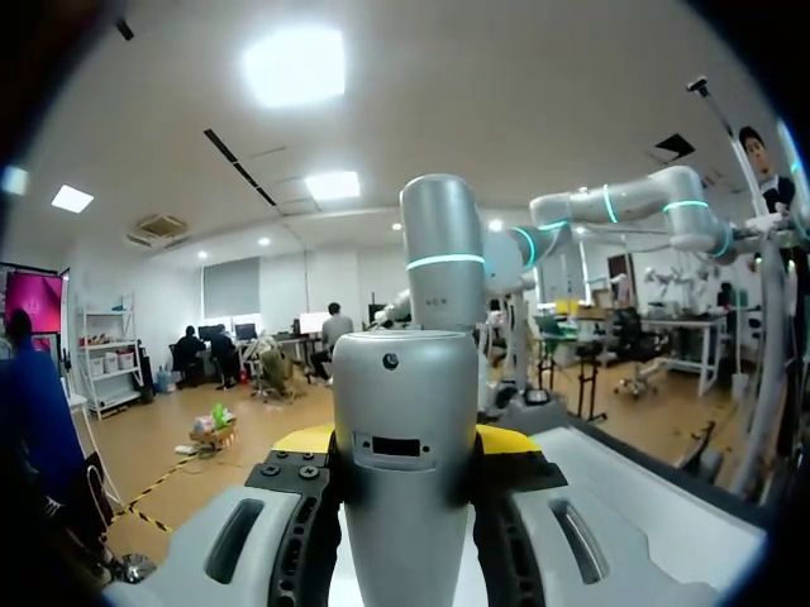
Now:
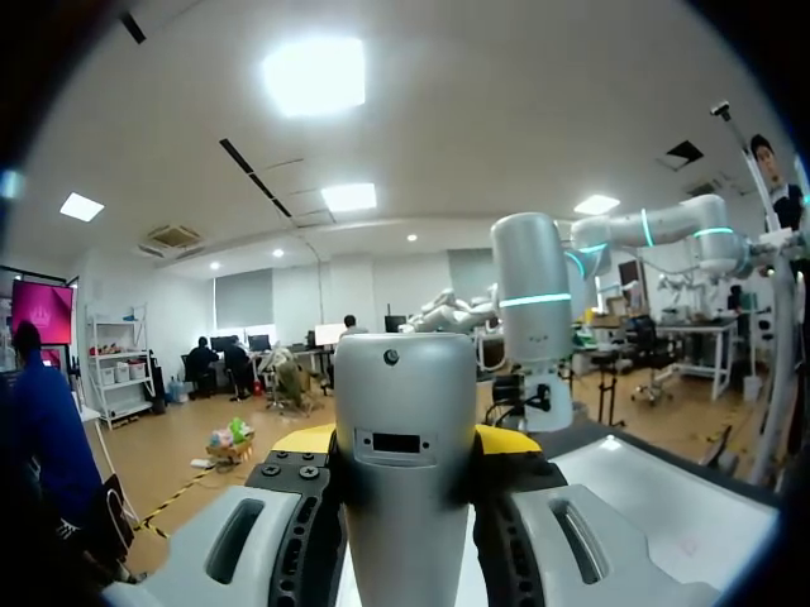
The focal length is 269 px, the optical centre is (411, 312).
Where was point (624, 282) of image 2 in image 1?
[612, 275]
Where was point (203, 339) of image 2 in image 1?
[190, 328]
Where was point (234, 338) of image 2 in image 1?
[221, 327]
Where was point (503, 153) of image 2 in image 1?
[486, 142]
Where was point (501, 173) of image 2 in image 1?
[485, 163]
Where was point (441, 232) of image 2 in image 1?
hidden
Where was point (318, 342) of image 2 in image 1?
[303, 330]
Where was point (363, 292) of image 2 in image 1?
[348, 281]
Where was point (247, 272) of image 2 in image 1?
[234, 261]
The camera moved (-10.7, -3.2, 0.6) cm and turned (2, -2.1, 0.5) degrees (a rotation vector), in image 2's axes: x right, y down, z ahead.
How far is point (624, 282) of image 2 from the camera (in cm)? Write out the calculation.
Match in image 1: (612, 275)
Lens distortion: too large to triangulate
Depth ≈ 419.3 cm
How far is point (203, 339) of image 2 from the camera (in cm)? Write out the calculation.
Match in image 1: (190, 328)
Lens distortion: too large to triangulate
Depth ≈ 399.0 cm
